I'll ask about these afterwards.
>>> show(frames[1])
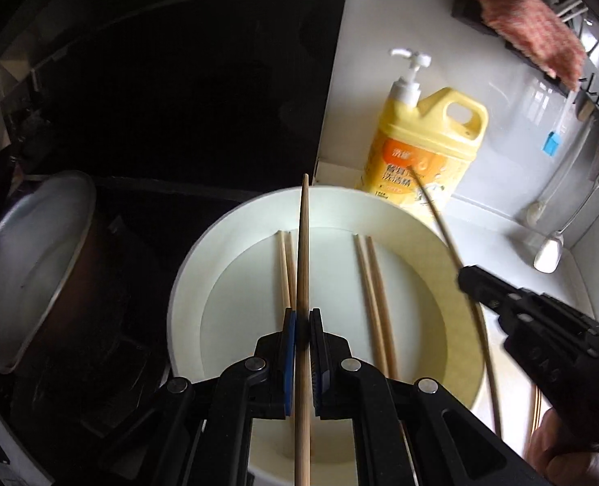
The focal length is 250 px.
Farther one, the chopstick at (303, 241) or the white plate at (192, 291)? When the chopstick at (303, 241) and the white plate at (192, 291) are compared by camera distance, the farther is the white plate.
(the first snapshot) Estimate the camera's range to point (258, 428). Looking through the camera, point (258, 428) is about 16.3 cm away.
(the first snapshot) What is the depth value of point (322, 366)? The z-distance from the camera to point (322, 366) is 7.6 cm.
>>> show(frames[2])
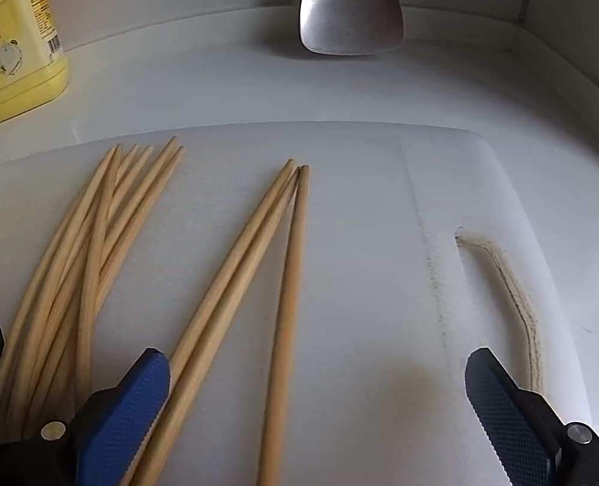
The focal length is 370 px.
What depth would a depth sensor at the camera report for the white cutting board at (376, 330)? The white cutting board at (376, 330) appears at a camera distance of 13.1 cm.
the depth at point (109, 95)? The distance from the camera to point (109, 95) is 31.0 cm.
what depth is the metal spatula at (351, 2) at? The metal spatula at (351, 2) is at a depth of 27.6 cm.
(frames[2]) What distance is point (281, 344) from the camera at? Point (281, 344) is at a depth of 12.8 cm.
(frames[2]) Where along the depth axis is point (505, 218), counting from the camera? Point (505, 218) has a depth from the camera of 16.5 cm.
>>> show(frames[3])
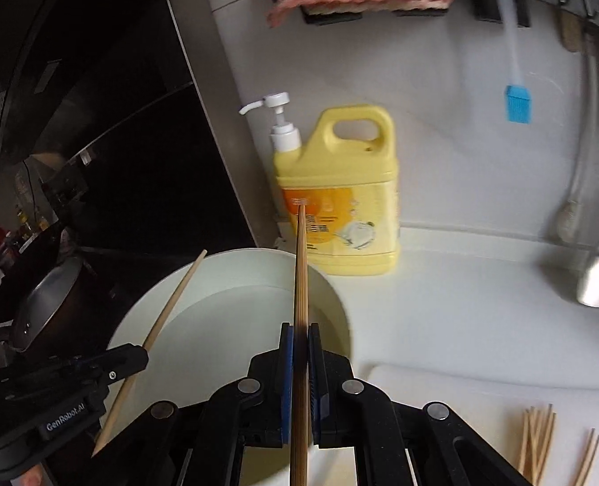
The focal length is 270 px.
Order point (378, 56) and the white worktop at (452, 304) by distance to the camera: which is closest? Checking point (378, 56) against the white worktop at (452, 304), the one with less depth is point (378, 56).
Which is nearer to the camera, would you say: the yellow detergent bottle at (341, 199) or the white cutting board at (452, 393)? Between the yellow detergent bottle at (341, 199) and the white cutting board at (452, 393), the lens is nearest to the white cutting board.
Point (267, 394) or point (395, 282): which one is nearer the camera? Comparing point (267, 394) and point (395, 282), the smaller distance from the camera belongs to point (267, 394).
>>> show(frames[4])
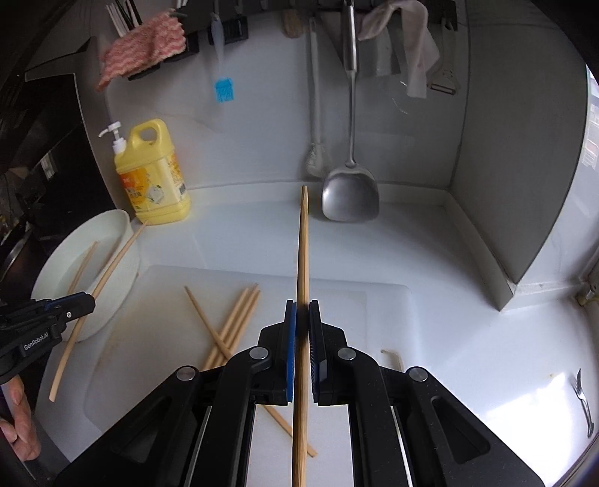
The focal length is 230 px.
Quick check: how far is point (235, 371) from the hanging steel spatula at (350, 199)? Measured point to point, point (235, 371) and the hanging steel spatula at (350, 199) are 33.7 cm apart.
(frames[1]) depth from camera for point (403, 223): The camera sees point (403, 223) at a depth of 27.4 cm.
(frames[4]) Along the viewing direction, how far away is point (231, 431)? The depth at point (231, 431) is 4.2 cm.
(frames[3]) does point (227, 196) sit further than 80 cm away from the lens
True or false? False.
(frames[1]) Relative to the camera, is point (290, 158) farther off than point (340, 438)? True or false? True.
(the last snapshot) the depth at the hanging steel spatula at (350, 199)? Looking through the camera, the hanging steel spatula at (350, 199) is about 36.0 cm away.
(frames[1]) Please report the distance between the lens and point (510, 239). Looking through the camera, point (510, 239) is about 40.1 cm away.
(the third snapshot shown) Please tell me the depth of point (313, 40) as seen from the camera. Along the camera's viewing axis, point (313, 40) is 26.6 cm out.
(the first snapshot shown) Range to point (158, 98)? The photo places point (158, 98) at a depth of 25.2 cm.
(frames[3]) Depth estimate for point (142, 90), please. The depth of point (142, 90) is 28.9 cm.
